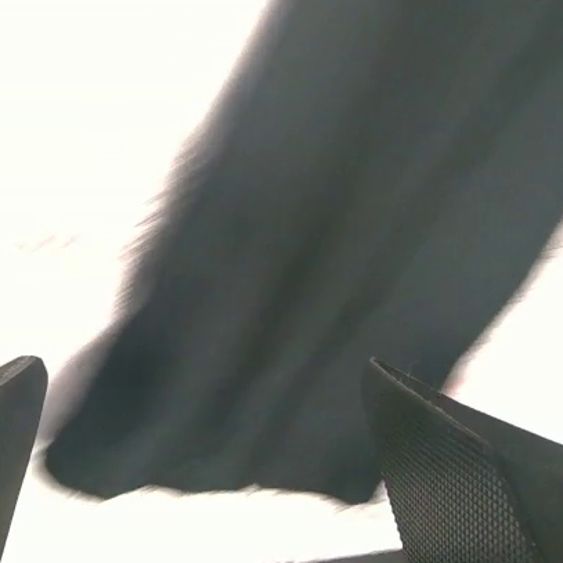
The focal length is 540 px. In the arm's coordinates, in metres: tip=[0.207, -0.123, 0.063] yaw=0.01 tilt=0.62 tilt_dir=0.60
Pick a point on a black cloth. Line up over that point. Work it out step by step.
Black cloth: at (397, 148)
Where the gripper would land: (124, 290)
Gap right in the image ≈ 0.120 m
Gap up in the image ≈ 0.034 m
Image right, in the arm's axes = (cos(yaw), sin(yaw)) = (cos(0.01), sin(0.01)) = (1.000, 0.010)
Image up, in the arm's axes = (-sin(yaw), cos(yaw)) = (-0.010, 1.000)
Move = gap right × image right + gap up × image up = 0.120 × (1.000, 0.010) + 0.034 × (-0.010, 1.000) = (0.120, 0.035) m
Target = tip + move = (0.207, -0.123) + (0.120, 0.035) = (0.327, -0.088) m
Distance to move = √(0.120² + 0.035²) = 0.125 m
Lined up before the move (within 0.02 m)? 0.125 ≥ 0.02, so no
